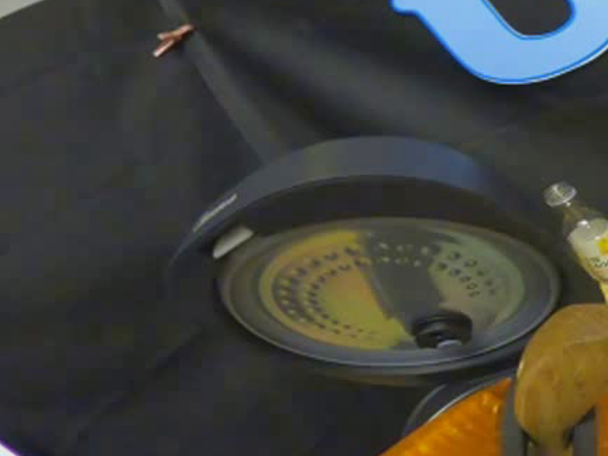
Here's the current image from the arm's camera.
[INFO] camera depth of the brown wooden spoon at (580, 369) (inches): 3.5
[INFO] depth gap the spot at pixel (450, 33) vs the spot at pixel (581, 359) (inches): 19.7
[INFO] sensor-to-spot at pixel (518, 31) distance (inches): 20.1
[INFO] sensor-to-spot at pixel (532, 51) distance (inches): 20.2
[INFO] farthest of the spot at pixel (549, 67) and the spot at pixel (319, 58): spot at pixel (319, 58)
